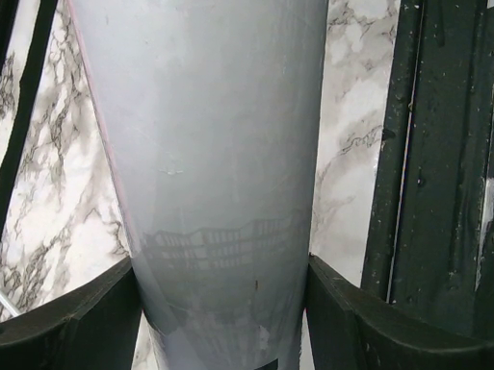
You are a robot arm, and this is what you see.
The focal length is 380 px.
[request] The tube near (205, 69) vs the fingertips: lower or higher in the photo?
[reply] Higher
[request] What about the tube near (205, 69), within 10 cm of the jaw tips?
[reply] Yep
